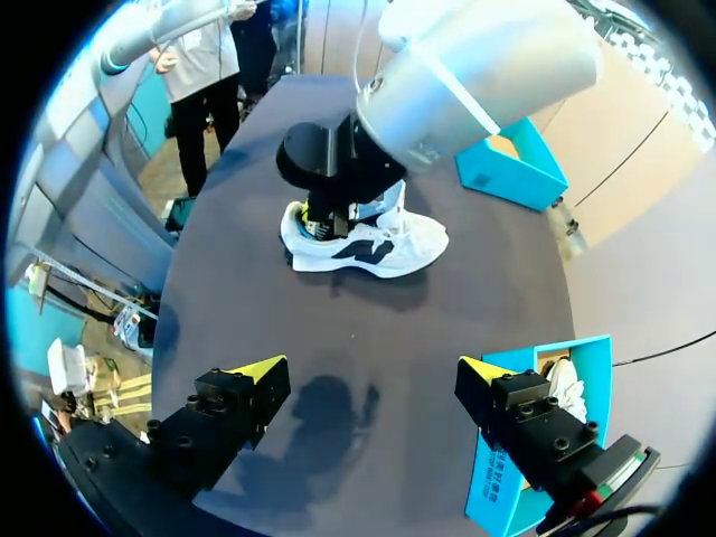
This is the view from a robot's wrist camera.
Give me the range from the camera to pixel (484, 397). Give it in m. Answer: The camera is 0.076 meters from pixel (484, 397).
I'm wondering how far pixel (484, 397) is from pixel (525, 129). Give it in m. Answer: My estimate is 0.936 meters.
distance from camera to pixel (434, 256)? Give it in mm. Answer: Its depth is about 412 millimeters.
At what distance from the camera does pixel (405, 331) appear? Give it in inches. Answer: Roughly 15.5 inches.
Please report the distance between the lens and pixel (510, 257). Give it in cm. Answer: 49.0 centimeters from the camera.
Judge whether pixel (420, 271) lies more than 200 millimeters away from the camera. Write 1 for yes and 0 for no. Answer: 1
